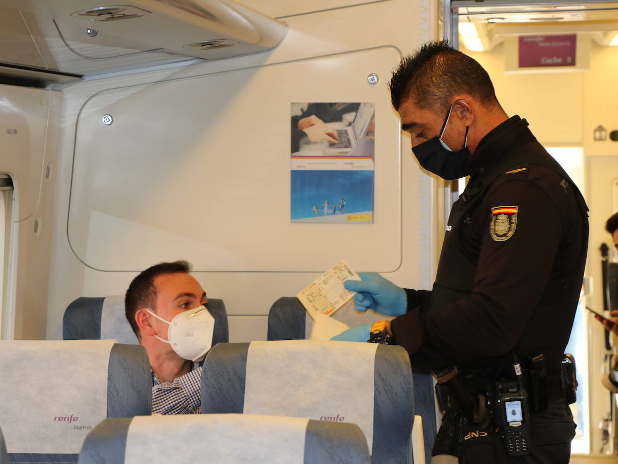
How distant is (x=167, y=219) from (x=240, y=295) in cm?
59

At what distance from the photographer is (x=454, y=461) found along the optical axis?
220 centimetres

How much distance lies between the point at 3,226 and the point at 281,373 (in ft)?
7.36

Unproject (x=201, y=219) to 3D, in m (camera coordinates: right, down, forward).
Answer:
(-0.59, -0.07, 3.71)

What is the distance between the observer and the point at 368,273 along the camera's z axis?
295 cm

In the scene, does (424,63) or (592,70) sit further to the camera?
(592,70)

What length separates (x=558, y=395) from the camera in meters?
2.17

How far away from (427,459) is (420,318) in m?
1.02

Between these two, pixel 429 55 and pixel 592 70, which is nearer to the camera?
pixel 429 55

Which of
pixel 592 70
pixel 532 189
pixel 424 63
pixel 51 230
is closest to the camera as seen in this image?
pixel 532 189

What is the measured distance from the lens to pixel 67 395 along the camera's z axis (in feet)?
6.17

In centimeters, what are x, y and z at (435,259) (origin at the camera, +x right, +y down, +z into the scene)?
(63, 14, 339)

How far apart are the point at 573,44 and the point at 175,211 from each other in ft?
16.3

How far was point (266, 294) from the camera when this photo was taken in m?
3.60

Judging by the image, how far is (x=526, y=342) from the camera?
2147 mm

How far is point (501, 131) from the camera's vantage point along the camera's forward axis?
222 centimetres

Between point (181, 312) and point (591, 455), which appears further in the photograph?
point (591, 455)

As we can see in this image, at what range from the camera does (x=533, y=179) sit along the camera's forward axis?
6.70ft

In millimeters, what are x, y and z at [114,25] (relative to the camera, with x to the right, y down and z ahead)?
(-812, -860, 2843)

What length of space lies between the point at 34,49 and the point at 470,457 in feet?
8.33

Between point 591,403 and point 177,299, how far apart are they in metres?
5.83

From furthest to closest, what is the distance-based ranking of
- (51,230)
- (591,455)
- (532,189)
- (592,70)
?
(592,70) > (591,455) > (51,230) > (532,189)

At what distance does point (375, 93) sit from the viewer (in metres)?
3.46
